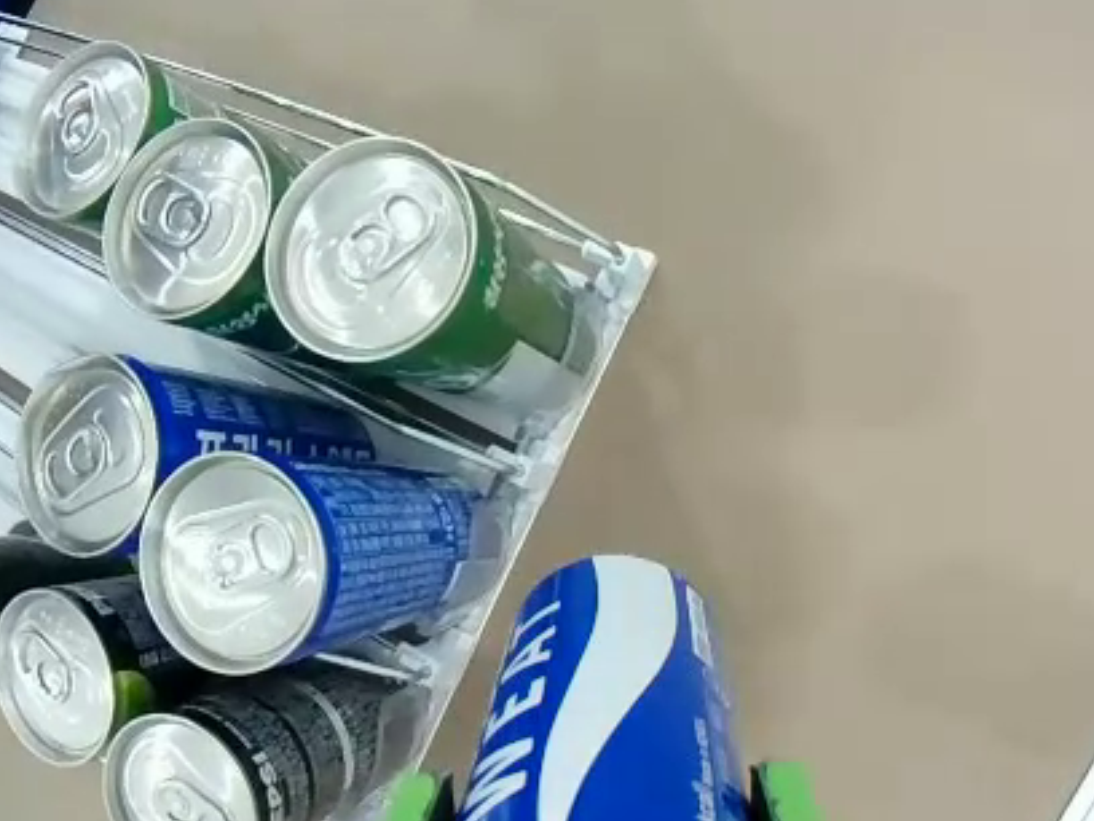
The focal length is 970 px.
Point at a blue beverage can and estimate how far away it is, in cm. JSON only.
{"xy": [274, 564], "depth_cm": 21.3}
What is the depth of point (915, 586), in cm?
32.4
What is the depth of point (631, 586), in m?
0.195
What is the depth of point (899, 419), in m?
0.324
